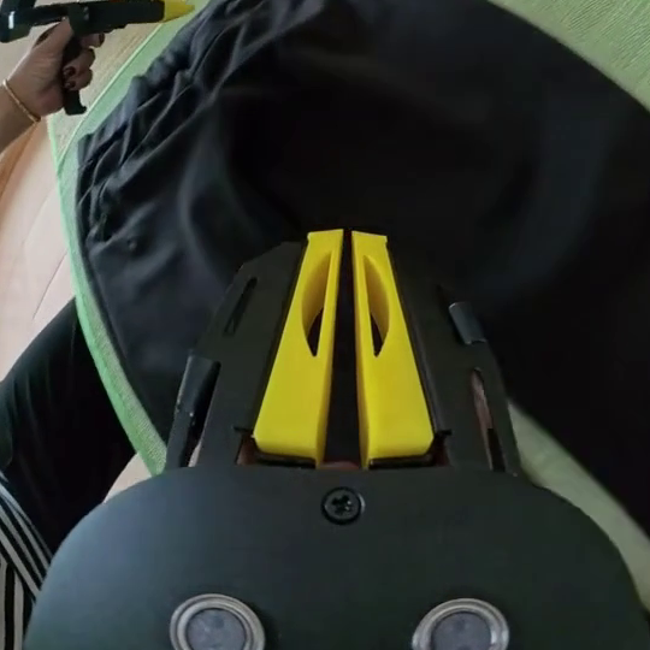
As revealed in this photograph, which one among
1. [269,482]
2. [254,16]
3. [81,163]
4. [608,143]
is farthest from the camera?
[81,163]

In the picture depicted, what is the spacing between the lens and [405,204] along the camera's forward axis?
241 millimetres

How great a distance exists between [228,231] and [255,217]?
0.095 ft

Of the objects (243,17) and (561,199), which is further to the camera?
(243,17)

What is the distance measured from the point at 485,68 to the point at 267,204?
0.23 meters

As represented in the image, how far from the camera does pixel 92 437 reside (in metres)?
0.40

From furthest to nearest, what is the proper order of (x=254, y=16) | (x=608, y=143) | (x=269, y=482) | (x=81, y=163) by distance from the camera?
(x=81, y=163)
(x=254, y=16)
(x=608, y=143)
(x=269, y=482)

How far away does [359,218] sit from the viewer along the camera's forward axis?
0.25 m

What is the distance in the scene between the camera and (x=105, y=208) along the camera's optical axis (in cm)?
36.4

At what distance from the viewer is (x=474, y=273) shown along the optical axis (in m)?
0.22

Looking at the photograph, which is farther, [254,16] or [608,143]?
[254,16]

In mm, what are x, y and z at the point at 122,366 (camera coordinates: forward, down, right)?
(354, 57, -232)

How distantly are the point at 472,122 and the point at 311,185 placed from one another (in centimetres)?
14.5

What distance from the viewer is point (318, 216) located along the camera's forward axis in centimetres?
26.4

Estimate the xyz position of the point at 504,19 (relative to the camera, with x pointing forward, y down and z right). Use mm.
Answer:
(192, -268, 167)

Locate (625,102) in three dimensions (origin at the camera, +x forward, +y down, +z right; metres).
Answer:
(0.161, -0.162, 0.246)

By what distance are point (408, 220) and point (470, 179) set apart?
5.7 cm

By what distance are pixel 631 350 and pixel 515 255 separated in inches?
4.41

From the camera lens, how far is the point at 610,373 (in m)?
0.18

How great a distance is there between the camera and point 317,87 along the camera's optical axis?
256 millimetres

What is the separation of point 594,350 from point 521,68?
0.766 feet

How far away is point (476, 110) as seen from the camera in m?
0.21

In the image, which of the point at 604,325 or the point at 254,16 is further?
the point at 254,16
